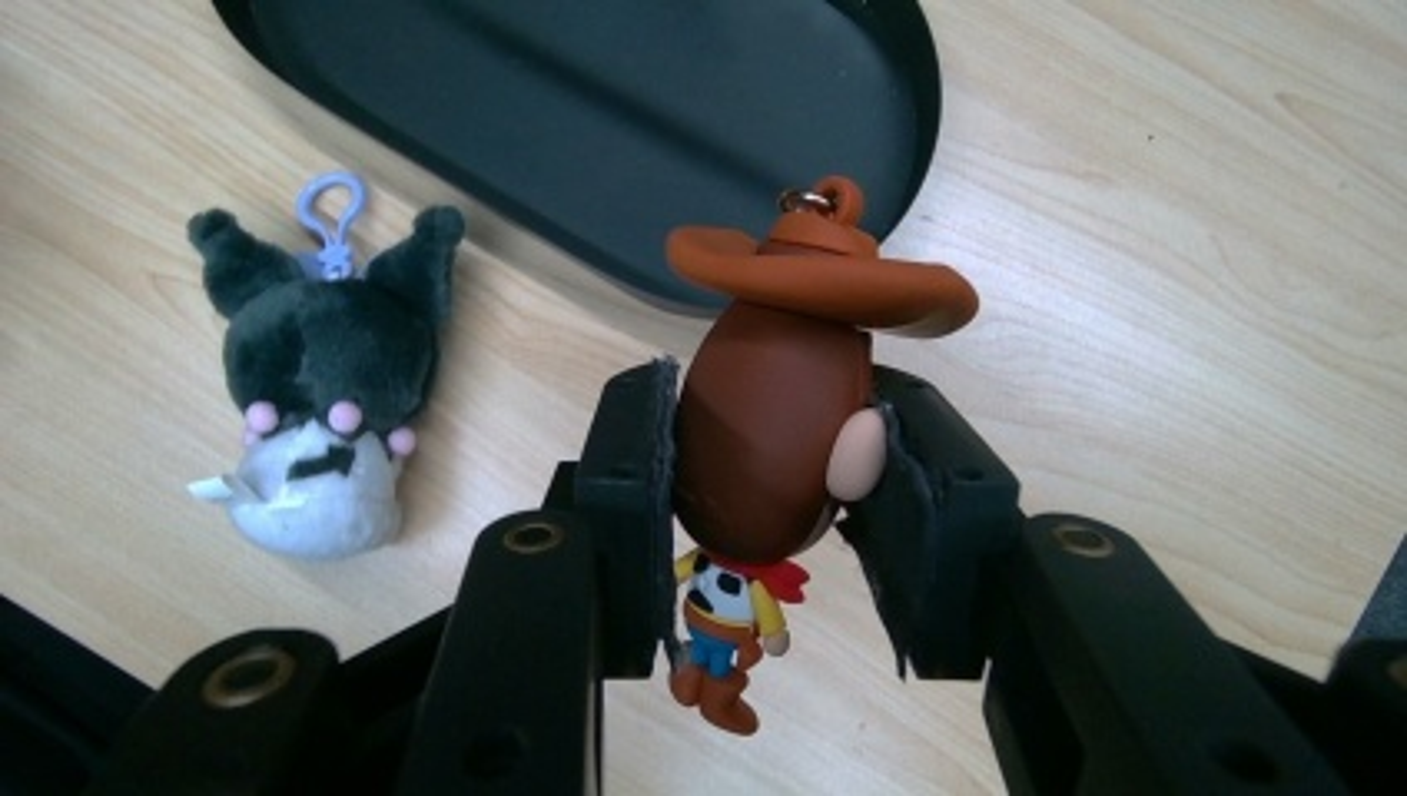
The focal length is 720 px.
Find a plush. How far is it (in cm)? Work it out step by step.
Location: (330, 336)
Edge pixels: (326, 276), (326, 555)
Size in pixels = 555 - 276 = 279 px
True size ~ 9.5 cm
Distance from the camera = focal length * true size / size in pixels = 720 * 9.5 / 279 = 24.5 cm
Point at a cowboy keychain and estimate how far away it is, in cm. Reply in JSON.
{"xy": [778, 422], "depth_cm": 9.0}
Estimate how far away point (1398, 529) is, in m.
0.27
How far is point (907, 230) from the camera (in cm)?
28.4
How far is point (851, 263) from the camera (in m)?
0.08
